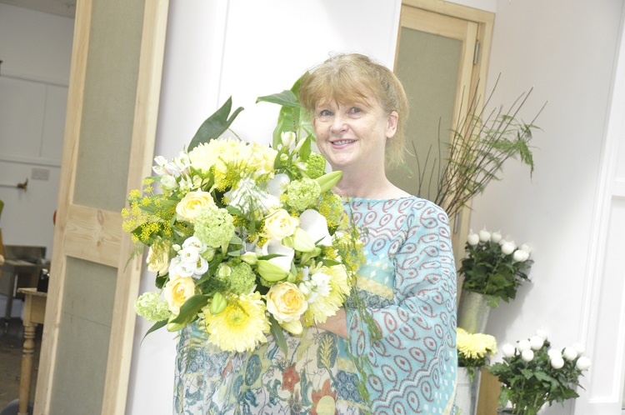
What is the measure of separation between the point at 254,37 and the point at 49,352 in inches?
58.2

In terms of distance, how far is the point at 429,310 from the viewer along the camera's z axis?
1680mm

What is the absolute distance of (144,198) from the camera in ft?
4.88

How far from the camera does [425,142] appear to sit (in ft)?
16.2

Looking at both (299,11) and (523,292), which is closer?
(299,11)

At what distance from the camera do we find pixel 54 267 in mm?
3074

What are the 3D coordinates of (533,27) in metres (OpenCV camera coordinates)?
(1.30, -1.06, 4.78)

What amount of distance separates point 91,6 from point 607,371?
126 inches

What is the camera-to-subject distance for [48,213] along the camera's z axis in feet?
29.6

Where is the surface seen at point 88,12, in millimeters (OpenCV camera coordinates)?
(-831, -725, 3010)

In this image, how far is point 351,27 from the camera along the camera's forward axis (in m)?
2.53

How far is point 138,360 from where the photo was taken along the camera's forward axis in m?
2.64

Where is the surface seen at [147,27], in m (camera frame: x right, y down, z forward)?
(-0.52, -0.57, 2.56)

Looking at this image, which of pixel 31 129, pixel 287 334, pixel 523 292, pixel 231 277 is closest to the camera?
pixel 231 277

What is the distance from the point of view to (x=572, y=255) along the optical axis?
4.38 meters

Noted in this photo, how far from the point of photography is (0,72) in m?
8.61

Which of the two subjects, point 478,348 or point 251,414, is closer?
point 251,414

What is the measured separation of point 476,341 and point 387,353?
241cm

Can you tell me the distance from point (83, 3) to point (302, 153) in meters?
1.83

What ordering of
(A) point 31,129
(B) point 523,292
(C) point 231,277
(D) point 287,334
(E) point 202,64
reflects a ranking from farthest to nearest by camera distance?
(A) point 31,129, (B) point 523,292, (E) point 202,64, (D) point 287,334, (C) point 231,277

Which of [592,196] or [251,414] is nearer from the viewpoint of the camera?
[251,414]

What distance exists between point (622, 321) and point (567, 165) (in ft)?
2.91

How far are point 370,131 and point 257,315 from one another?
0.62 meters
